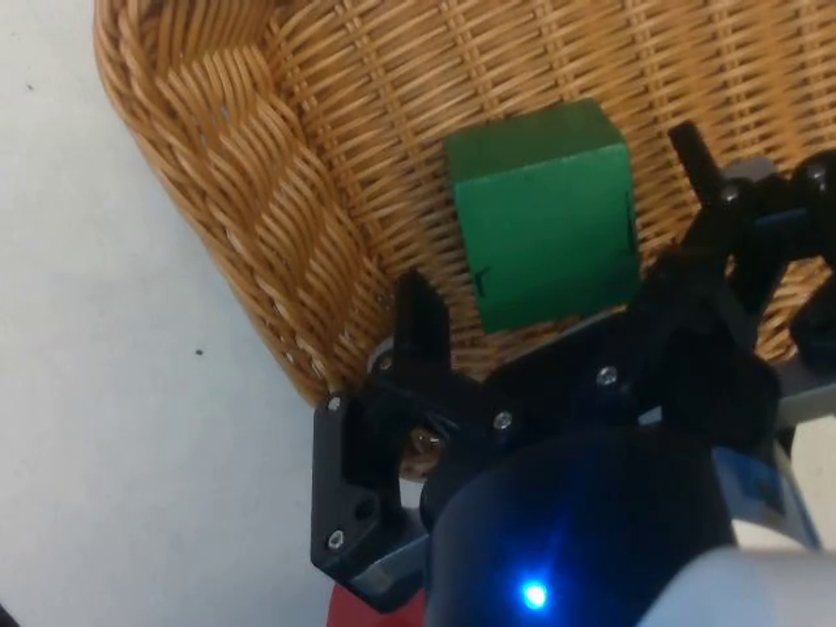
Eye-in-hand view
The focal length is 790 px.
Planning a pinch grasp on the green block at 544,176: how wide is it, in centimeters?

4.9cm

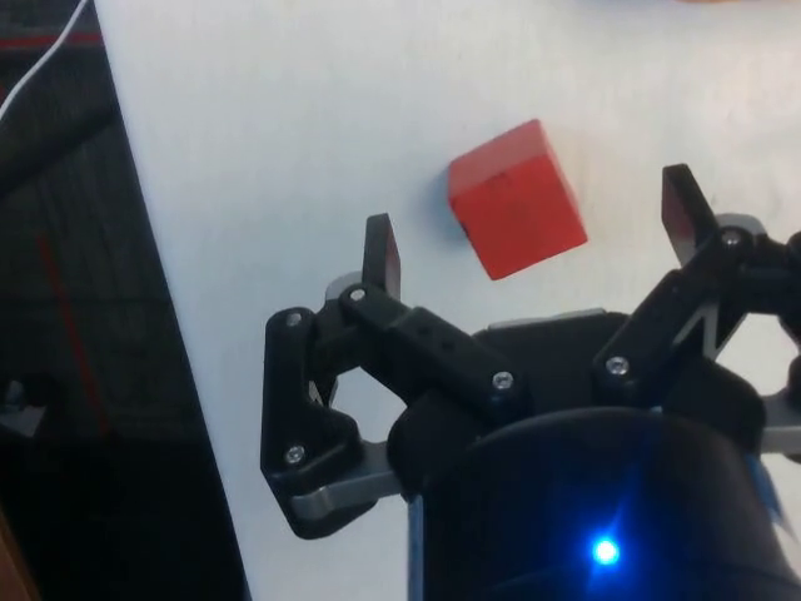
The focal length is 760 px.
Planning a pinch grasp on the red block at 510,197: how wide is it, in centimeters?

4.8cm

